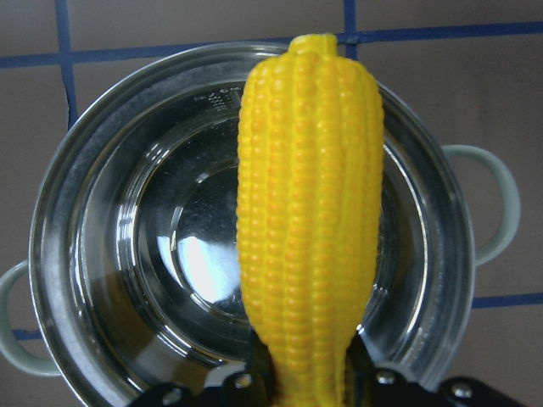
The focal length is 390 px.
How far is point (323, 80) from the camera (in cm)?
12.6
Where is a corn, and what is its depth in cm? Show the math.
Position in the image: (310, 139)
Edge pixels: (237, 219), (377, 222)
Span in pixels = √((377 − 237)² + (222 − 219)²) = 140 px
Actual span ≈ 4.8 cm
Distance = focal length × actual span / span in pixels = 390 × 4.8 / 140 = 13.4 cm
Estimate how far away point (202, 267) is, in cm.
30.5
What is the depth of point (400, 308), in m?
0.24
